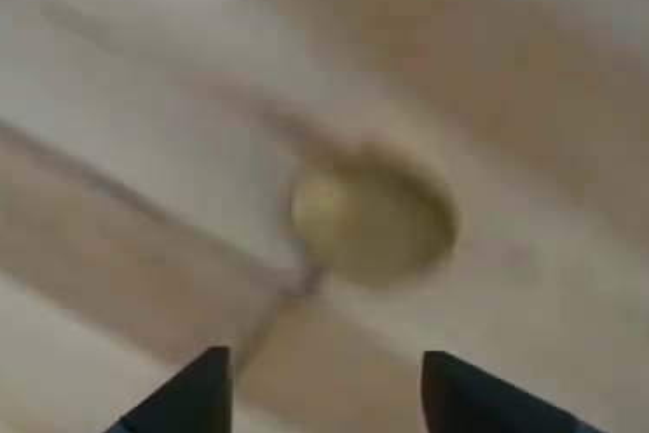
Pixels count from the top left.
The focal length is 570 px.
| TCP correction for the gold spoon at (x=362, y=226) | Right: 8 mm / up: 17 mm |
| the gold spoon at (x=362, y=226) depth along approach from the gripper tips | 43 mm |
